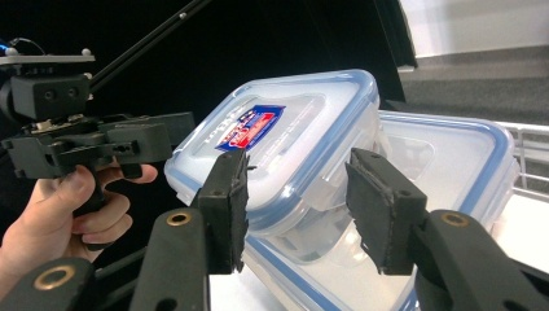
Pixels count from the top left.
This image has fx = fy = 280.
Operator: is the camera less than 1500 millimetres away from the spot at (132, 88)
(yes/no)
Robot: Yes
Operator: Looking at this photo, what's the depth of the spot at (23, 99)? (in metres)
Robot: 0.203 metres
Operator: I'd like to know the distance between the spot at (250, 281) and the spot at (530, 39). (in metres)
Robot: 1.675 metres
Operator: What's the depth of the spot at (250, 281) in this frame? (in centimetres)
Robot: 48.9 centimetres
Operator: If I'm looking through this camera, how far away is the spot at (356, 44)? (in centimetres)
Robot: 149.4 centimetres
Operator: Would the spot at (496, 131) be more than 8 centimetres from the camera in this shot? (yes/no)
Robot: Yes
